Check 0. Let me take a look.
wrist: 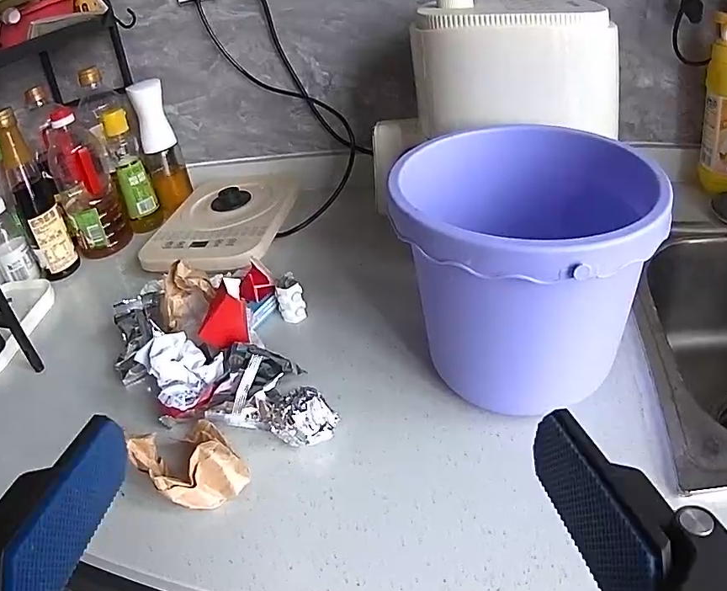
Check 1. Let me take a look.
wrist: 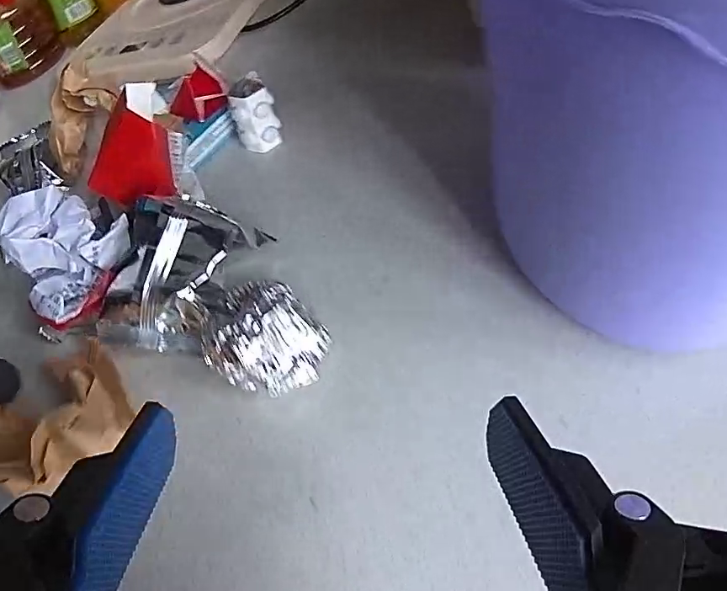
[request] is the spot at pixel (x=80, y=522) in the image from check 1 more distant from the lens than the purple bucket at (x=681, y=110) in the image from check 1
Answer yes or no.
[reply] no
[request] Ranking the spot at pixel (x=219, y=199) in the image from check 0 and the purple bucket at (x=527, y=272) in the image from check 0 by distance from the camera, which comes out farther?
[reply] the spot at pixel (x=219, y=199) in the image from check 0
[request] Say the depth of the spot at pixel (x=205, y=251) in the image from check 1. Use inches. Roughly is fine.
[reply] about 8 in
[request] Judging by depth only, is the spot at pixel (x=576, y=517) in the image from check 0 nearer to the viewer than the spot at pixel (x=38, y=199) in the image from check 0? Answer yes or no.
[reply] yes
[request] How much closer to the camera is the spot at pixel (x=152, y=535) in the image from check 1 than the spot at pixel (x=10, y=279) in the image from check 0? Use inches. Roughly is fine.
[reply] 17 in
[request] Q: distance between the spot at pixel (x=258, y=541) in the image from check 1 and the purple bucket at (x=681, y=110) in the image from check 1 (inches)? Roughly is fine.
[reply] about 7 in
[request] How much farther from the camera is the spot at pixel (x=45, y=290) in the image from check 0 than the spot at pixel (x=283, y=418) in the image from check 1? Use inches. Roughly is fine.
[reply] 15 in
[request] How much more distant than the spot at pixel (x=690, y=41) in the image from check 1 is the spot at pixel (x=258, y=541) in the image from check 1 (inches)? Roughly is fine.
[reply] about 4 in
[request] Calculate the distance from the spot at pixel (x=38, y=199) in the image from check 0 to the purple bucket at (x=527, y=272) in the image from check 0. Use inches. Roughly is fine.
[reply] about 24 in
